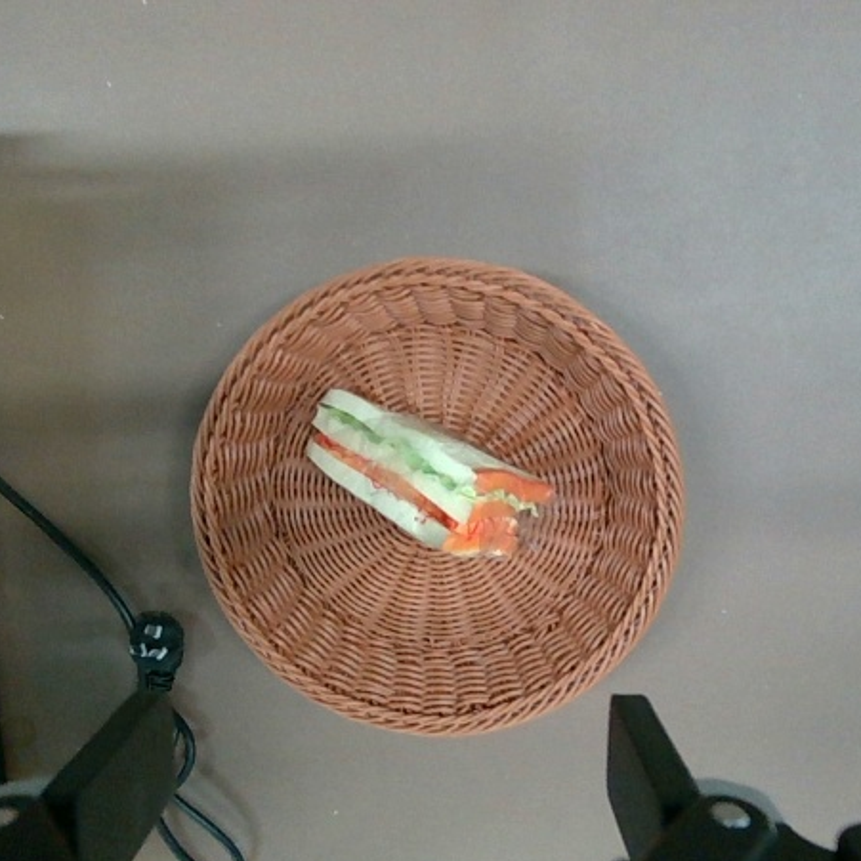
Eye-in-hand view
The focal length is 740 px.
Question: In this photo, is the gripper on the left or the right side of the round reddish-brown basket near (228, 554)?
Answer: right

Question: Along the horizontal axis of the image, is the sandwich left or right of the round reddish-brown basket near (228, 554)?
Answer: right

